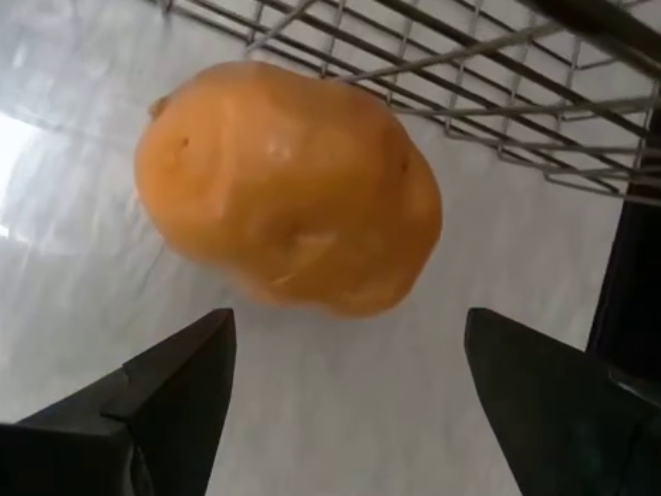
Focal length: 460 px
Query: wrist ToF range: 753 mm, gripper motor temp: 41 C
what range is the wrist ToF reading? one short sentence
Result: The wrist ToF reads 753 mm.
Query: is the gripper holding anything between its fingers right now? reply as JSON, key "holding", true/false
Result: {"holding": false}
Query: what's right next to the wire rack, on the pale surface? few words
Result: a lumpy orange-brown potato-like object
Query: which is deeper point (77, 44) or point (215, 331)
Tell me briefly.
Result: The more distant is point (77, 44).
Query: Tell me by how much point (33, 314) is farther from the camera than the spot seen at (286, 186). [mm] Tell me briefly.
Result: My estimate is 39 millimetres.
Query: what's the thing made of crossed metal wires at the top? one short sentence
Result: It looks like part of a wire basket or rack.
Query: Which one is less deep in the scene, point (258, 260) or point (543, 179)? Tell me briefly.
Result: The nearer one is point (258, 260).
